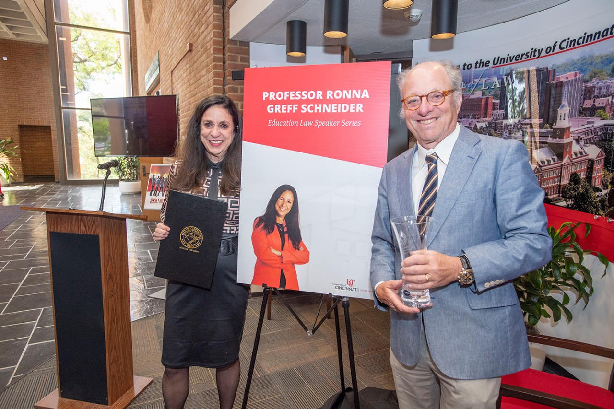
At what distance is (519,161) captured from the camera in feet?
3.44

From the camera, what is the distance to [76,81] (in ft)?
41.0

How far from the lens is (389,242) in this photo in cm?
134

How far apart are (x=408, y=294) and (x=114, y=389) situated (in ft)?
5.96

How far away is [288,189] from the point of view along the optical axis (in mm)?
1565

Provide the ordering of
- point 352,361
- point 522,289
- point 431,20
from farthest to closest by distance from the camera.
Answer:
point 431,20
point 522,289
point 352,361

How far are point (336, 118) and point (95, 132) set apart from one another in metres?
5.89

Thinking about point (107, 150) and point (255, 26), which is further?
point (107, 150)

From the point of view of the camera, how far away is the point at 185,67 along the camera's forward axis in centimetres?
558

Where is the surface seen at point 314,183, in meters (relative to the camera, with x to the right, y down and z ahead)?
(0.03, -0.09, 1.53)

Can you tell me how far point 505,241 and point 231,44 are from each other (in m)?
3.76

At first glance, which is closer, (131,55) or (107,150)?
(107,150)

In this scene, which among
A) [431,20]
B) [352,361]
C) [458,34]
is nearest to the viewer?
[352,361]

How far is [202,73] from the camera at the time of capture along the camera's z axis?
179 inches

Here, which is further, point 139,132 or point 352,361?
point 139,132

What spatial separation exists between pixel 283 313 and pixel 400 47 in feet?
11.3

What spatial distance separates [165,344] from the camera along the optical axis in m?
1.60

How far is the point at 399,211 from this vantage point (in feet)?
4.08

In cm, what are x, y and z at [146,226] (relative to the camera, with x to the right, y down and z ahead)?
(-306, 41, 681)

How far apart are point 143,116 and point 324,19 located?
3.73m

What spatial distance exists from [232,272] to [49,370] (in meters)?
1.77

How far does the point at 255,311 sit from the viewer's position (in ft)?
10.9

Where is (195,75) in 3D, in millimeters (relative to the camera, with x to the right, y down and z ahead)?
(-1523, -1763, 4902)
